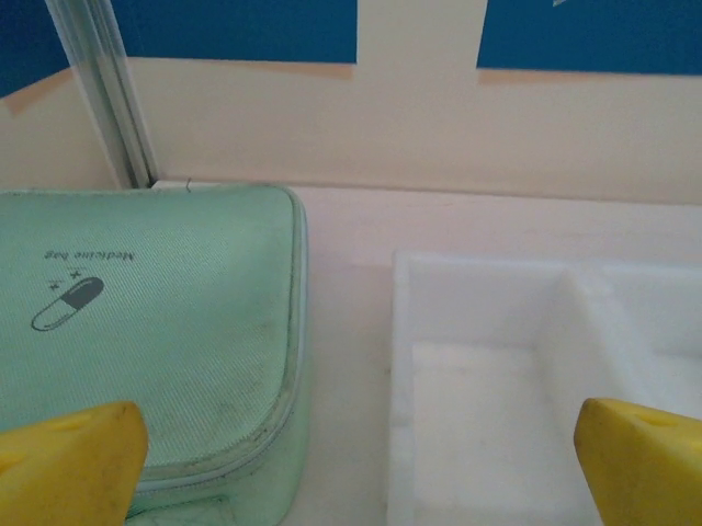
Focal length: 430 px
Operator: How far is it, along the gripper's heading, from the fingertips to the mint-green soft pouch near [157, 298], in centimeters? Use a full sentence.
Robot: The axial distance from the jaws to the mint-green soft pouch near [157, 298] is 13.6 centimeters.
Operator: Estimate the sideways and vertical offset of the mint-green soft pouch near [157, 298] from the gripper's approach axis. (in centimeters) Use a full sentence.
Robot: To line the gripper up with the mint-green soft pouch near [157, 298] in its own frame, it should move 11.0 centimeters left and 4.9 centimeters down.
